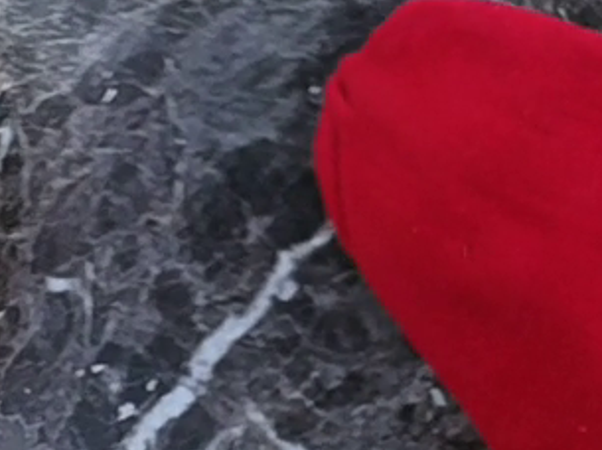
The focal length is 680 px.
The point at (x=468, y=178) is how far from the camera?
114mm.
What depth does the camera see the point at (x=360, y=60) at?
123mm.
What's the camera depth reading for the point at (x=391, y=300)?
121mm.
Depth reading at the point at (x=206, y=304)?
140mm.
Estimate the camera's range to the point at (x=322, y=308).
131mm.
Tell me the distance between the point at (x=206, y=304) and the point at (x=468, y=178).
60mm.
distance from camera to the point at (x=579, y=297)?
105mm.
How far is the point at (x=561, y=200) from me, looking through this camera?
108mm.
